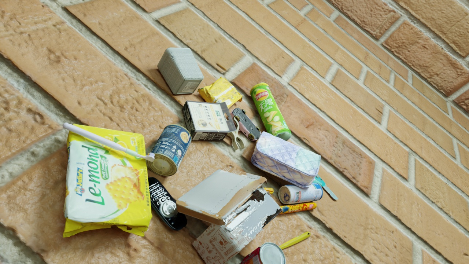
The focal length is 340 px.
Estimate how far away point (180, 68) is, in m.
0.964
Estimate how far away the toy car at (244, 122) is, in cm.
104.8
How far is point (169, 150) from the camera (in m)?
0.771
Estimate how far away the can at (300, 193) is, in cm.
96.5
